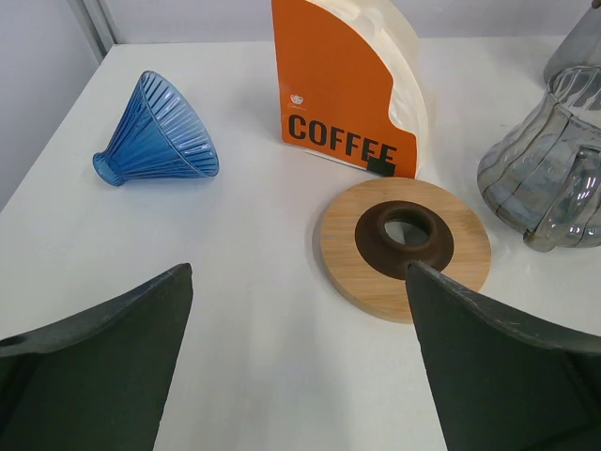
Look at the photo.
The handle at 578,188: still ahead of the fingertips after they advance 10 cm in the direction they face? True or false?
False.
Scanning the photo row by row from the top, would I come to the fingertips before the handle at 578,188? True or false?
False.
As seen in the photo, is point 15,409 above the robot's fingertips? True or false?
False.
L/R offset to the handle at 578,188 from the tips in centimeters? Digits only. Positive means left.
-16.8
